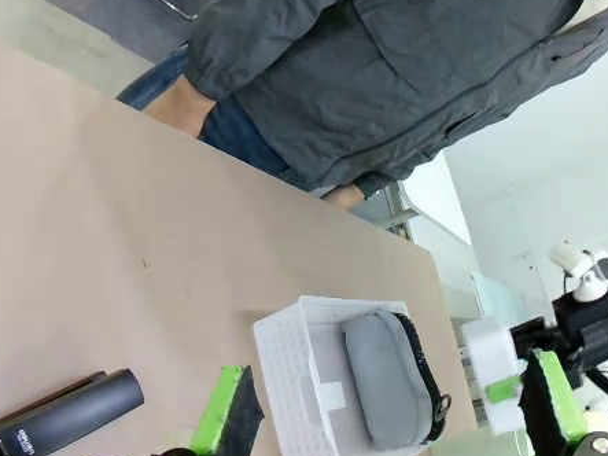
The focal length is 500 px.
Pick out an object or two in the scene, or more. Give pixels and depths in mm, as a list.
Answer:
- grey pouch (380, 361): 639 mm

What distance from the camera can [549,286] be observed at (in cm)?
326.8

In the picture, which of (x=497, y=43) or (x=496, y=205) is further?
(x=496, y=205)

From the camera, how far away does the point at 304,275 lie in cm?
66.8

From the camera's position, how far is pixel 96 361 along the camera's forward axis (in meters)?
0.365

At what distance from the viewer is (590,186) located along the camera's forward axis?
3.273 metres

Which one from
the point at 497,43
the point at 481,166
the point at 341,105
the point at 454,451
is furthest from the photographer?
the point at 481,166

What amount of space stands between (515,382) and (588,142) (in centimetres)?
339.7

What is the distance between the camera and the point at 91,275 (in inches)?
15.37

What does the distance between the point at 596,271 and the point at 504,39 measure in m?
0.311

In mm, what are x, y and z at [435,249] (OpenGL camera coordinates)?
(397, -65, -1466)

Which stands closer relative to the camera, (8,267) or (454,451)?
(8,267)

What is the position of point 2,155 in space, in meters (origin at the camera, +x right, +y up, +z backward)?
(-0.245, 0.056, -0.348)

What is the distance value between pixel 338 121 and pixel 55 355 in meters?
0.468

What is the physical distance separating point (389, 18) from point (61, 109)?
15.20 inches

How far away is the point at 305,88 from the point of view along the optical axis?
63.9 centimetres

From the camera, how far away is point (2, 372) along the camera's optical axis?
11.49 inches

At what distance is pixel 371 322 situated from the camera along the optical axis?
65.9cm
